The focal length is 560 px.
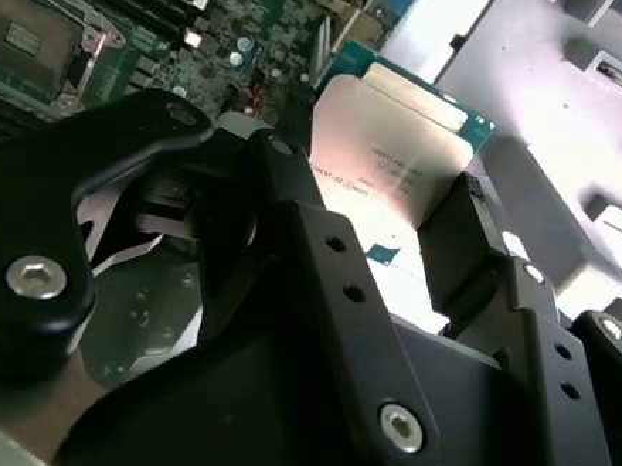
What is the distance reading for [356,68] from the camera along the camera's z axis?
0.136 meters

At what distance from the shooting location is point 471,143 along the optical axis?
0.146 metres

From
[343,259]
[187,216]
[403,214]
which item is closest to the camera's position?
[343,259]

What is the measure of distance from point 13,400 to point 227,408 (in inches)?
0.94

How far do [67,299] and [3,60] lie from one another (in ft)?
1.052

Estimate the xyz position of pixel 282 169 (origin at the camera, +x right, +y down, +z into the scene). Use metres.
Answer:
(-0.005, -0.012, 0.106)

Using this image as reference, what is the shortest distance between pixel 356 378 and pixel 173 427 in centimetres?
2.1

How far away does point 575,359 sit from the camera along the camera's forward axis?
0.095 meters

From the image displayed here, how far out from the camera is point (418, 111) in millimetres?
144

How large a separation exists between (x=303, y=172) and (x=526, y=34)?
0.892 feet

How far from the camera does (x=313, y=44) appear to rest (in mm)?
317

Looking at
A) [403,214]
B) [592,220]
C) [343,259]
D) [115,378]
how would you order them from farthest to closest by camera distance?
[592,220] > [115,378] > [403,214] > [343,259]

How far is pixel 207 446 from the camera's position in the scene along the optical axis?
0.204ft

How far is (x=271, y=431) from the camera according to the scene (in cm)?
6.7

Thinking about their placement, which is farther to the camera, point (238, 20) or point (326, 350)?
point (238, 20)

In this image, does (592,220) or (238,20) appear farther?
(592,220)

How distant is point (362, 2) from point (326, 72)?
9.0cm

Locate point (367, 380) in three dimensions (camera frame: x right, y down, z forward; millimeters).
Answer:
(7, 18, 68)

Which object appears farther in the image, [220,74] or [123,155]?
[220,74]

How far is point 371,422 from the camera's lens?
2.50 inches

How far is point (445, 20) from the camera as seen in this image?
165 millimetres

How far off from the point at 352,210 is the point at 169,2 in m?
0.215

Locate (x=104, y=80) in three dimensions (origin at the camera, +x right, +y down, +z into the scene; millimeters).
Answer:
(-124, -92, 331)
